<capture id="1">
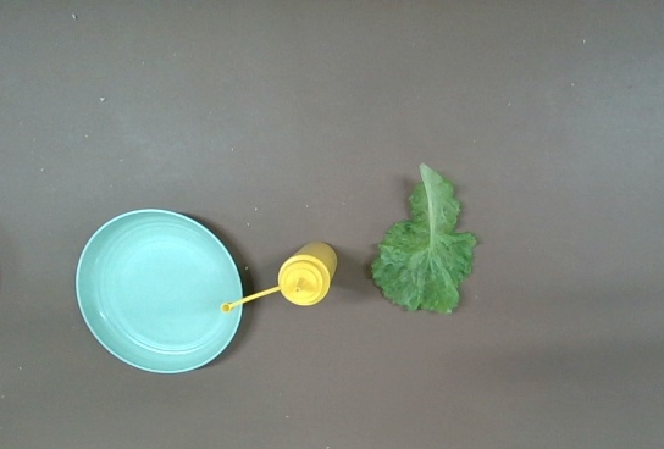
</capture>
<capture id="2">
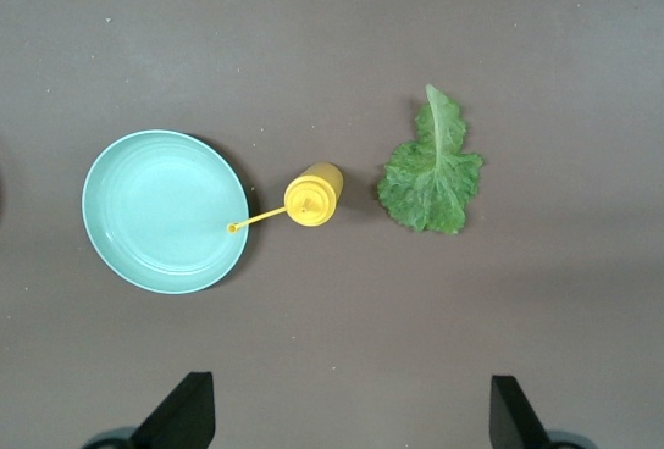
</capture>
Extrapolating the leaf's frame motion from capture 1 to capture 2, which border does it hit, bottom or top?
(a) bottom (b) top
(b) top
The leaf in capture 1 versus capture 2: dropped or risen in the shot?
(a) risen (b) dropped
(b) dropped
